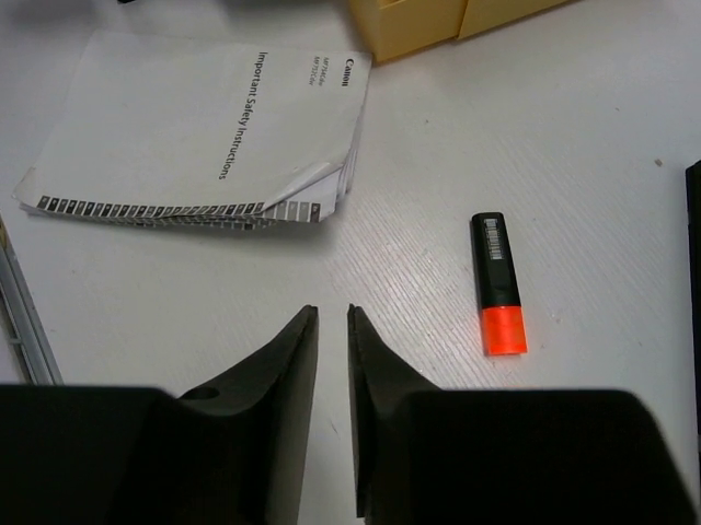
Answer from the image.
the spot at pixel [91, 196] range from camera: 34 cm.
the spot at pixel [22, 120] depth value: 37 cm.
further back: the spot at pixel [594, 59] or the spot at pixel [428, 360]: The spot at pixel [594, 59].
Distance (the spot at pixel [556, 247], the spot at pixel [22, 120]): 46 cm.
